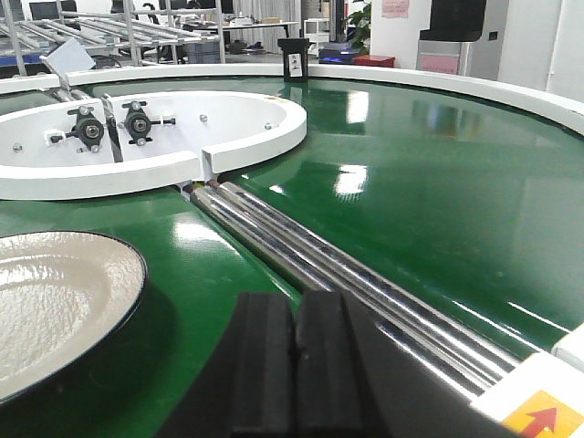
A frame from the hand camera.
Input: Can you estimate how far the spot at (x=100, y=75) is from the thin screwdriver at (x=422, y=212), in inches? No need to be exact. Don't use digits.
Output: No thin screwdriver in this image.
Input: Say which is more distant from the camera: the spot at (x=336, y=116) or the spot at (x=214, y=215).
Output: The spot at (x=336, y=116).
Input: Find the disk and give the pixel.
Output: (x=50, y=302)
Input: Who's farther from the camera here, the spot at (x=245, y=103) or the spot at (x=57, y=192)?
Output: The spot at (x=245, y=103).
